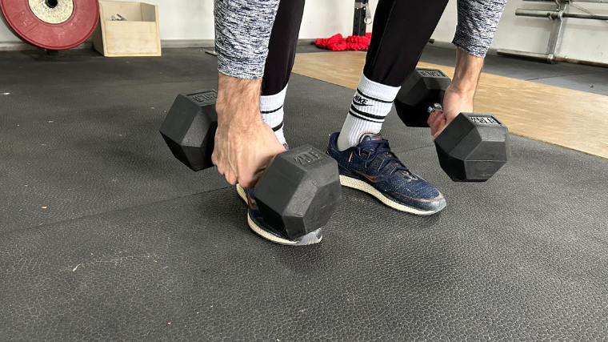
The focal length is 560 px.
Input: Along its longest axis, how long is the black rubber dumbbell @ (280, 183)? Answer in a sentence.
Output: The longest side of the black rubber dumbbell @ (280, 183) is approximately 0.275 meters.
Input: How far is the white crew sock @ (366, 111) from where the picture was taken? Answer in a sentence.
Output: The camera depth at the white crew sock @ (366, 111) is 1.071 meters.
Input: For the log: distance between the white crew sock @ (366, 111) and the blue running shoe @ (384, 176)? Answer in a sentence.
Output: Measured in 3D, the distance from the white crew sock @ (366, 111) to the blue running shoe @ (384, 176) is 0.130 meters.
